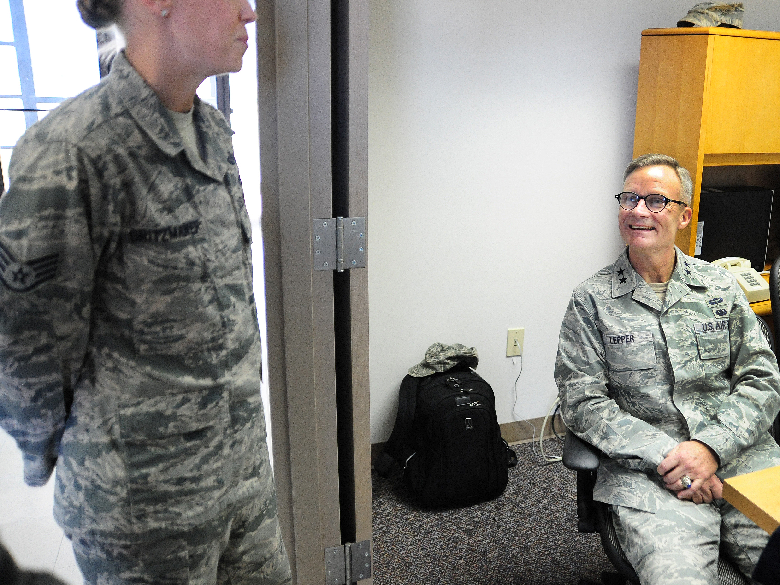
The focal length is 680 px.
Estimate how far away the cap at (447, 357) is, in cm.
242.1
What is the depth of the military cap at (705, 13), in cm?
243.1
